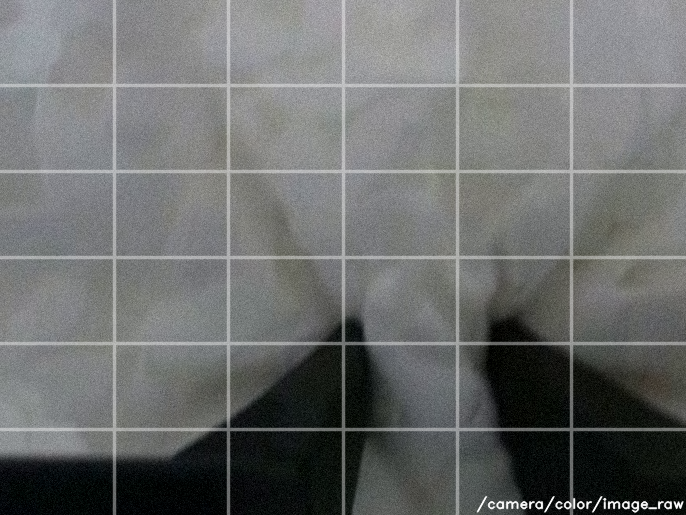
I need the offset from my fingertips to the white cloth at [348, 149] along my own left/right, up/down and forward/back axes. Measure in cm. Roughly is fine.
Left 2 cm, up 4 cm, forward 2 cm.

